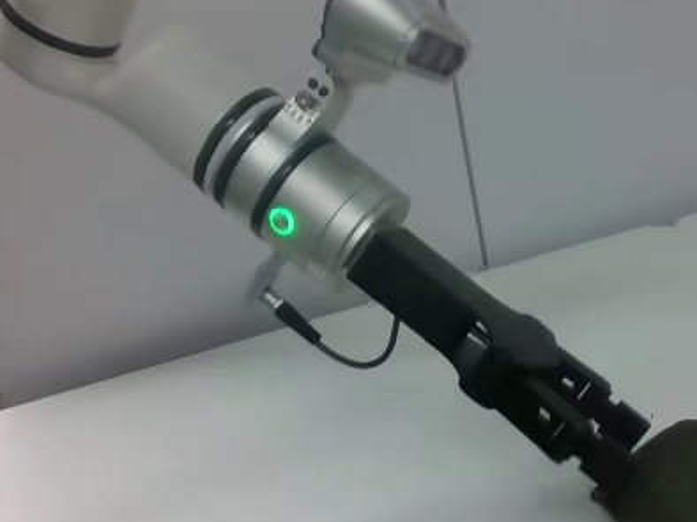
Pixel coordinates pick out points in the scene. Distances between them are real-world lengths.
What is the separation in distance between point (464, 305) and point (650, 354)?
22.9 centimetres

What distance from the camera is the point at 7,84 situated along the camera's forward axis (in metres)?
0.789

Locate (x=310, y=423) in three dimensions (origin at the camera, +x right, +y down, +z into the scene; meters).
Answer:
(-0.024, 0.102, 0.673)

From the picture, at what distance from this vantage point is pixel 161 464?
665 millimetres

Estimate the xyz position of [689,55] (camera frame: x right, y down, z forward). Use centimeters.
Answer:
(28.7, -17.3, 89.4)

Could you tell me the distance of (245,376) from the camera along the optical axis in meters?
0.780

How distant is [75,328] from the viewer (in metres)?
0.850

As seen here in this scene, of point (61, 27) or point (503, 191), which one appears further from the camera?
point (503, 191)

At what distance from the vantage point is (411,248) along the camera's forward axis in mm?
488

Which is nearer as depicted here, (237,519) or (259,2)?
(237,519)

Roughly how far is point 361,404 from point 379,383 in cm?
3.0

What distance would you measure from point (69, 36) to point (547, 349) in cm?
25.5

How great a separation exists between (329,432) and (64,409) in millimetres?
238

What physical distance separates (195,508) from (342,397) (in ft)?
0.457

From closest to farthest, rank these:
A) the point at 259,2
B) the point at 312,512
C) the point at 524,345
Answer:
the point at 524,345 → the point at 312,512 → the point at 259,2

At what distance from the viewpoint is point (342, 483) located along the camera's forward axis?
0.588m

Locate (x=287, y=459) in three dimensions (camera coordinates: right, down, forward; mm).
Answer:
(-36, 117, 632)

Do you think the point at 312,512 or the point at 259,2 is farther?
the point at 259,2

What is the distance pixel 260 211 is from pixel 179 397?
1.000 ft

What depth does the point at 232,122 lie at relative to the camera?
1.620ft

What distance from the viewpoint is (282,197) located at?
49.0 cm

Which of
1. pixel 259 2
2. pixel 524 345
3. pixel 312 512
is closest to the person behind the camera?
pixel 524 345

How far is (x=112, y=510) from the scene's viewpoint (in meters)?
0.618
